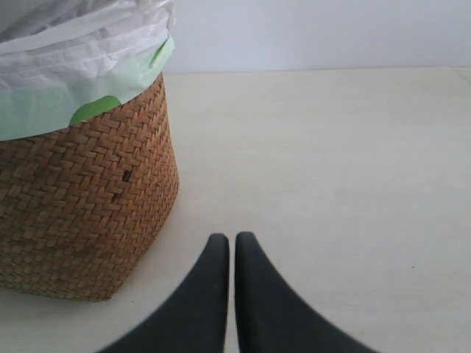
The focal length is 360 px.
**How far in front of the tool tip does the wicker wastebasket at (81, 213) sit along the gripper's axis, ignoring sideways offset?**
117 millimeters from the fingertips.

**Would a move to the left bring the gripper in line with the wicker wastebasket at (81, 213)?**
yes

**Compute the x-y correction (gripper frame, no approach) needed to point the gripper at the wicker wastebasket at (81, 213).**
Move the gripper 101 millimeters left and 46 millimeters down.

